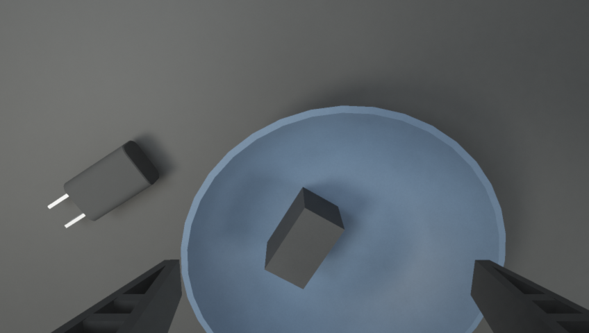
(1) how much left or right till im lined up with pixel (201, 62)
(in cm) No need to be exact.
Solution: My estimate is 5 centimetres left.
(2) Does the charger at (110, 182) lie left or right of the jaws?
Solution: Left!
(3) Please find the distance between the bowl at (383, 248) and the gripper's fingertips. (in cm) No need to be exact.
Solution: 12 centimetres, roughly.
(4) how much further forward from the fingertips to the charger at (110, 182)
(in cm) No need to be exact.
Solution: Around 9 centimetres forward.
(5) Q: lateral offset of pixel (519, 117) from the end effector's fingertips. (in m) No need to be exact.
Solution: From here, 0.11 metres right.
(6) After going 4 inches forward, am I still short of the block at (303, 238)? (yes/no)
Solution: No
